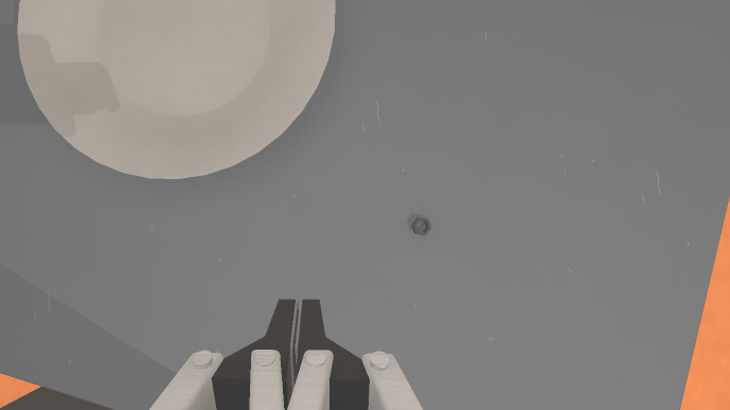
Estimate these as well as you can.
forward end effector travel left to the plate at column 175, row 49	10.7 inches.
the nut fingertip range	8.8 inches.
gripper-frame offset to the spot at column 175, row 36	Left 4.8 inches, then up 2.3 inches, then forward 10.9 inches.
